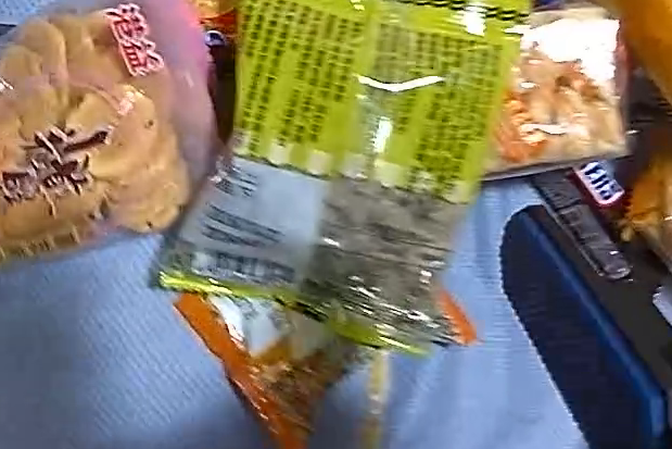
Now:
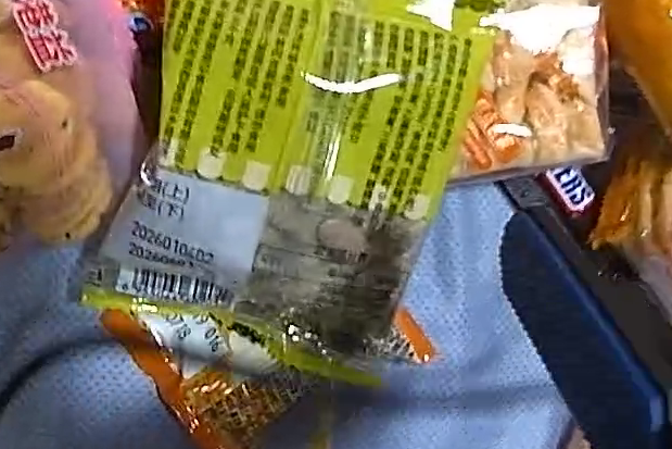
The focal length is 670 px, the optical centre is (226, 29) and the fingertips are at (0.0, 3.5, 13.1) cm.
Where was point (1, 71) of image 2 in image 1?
[97, 75]
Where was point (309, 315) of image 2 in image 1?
[364, 291]
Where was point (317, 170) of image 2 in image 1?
[370, 157]
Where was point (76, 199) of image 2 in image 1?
[159, 189]
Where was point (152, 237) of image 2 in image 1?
[227, 219]
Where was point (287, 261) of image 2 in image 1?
[344, 238]
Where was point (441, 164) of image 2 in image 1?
[477, 153]
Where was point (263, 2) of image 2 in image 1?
[322, 16]
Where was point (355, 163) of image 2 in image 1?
[402, 152]
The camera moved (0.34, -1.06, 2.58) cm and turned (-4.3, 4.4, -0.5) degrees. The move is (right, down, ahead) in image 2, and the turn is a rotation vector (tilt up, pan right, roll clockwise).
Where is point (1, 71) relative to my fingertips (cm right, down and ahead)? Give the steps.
Same point in image 1: (97, 75)
Lens distortion: small
With the camera's turn undone = (97, 75) rotated by (4.3, -4.4, 0.5) degrees = (43, 24)
Parallax in y = 24 - 71 = -47 px
Pixels from centre = 24 - 29 = -5 px
Depth = (focal length · move down - pixels from centre · move ahead) / parallax = (670 · (-1.06) - (-5) · 2.58) / (-47) = (-710.2 - (-12.9)) / (-47) = -697.3 / (-47) = 14.8 cm
Right of the camera ≈ -5.2 cm
Down from the camera ≈ 1.0 cm
Offset = (right, down, depth) - fingertips = (-5.2, 1.0, 14.8) - (0.0, 3.5, 13.1) = (-5.2, -2.5, 1.7) cm
Would closing now pinch that exact spot? no
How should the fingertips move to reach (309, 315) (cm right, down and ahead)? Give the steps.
Same point in image 1: (364, 291)
Lens distortion: significant, but it mostly cancels in the depth
With the camera's turn undone = (364, 291) rotated by (4.3, -4.4, 0.5) degrees = (306, 233)
Parallax in y = 233 - 315 = -82 px
Pixels from centre = 233 - 29 = 204 px
Depth = (focal length · move down - pixels from centre · move ahead) / parallax = (670 · (-1.06) - 204 · 2.58) / (-82) = (-710.2 - 526.32) / (-82) = -1236.52 / (-82) = 15.1 cm
Right of the camera ≈ 2.0 cm
Down from the camera ≈ 6.9 cm
Offset = (right, down, depth) - fingertips = (2.0, 6.9, 15.1) - (0.0, 3.5, 13.1) = (2.0, 3.4, 2.0) cm
Would closing now pinch that exact spot? no
